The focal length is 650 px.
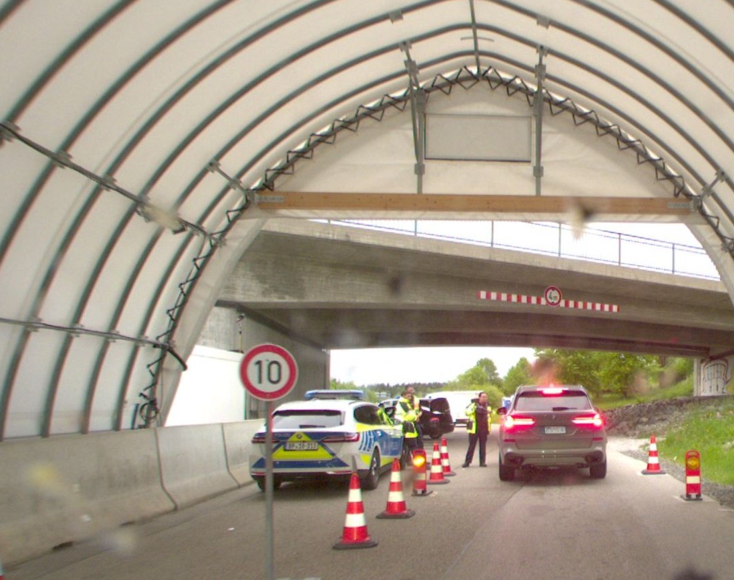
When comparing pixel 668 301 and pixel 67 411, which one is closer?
pixel 67 411

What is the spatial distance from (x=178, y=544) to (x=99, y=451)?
6.32 ft

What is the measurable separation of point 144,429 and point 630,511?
306 inches

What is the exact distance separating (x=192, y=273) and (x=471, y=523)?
623 cm

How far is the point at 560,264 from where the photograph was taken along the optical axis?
21425mm

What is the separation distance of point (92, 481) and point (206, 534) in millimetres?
1563

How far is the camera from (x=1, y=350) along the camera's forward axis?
8.59m

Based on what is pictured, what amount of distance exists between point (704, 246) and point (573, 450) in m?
4.07

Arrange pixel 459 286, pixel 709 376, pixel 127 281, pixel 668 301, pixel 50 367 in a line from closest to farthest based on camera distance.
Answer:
1. pixel 50 367
2. pixel 127 281
3. pixel 459 286
4. pixel 668 301
5. pixel 709 376

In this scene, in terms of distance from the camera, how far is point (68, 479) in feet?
27.3

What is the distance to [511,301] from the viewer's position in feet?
75.6

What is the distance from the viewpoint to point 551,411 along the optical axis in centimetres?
1075

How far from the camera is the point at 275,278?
70.0 ft

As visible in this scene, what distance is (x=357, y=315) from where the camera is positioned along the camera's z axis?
27.0m

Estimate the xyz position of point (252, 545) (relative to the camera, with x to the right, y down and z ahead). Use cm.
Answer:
(-111, 261, 714)

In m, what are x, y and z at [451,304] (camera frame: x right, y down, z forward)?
(2.97, 0.44, 22.52)

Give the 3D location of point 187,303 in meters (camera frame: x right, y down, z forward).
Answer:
(-2.57, 0.27, 11.71)

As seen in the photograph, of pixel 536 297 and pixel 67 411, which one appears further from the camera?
pixel 536 297

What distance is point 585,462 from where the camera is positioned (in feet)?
34.4

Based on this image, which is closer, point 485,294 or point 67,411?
point 67,411

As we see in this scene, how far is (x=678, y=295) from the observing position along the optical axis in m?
24.0

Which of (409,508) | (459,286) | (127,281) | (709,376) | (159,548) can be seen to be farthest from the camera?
(709,376)

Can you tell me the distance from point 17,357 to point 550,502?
6.54 meters
